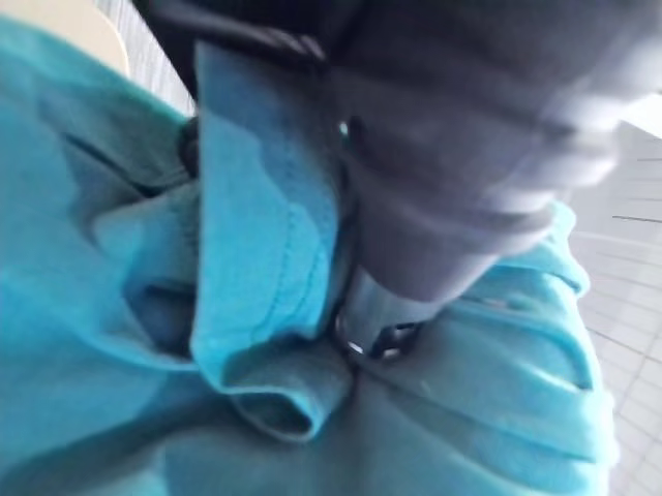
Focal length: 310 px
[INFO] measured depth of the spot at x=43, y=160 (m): 0.070
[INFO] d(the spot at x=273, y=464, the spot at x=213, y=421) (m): 0.018
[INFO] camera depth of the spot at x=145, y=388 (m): 0.074
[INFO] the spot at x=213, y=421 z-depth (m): 0.078
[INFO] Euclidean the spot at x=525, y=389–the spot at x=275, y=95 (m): 0.088
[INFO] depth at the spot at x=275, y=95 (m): 0.061
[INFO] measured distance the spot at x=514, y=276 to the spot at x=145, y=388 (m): 0.098
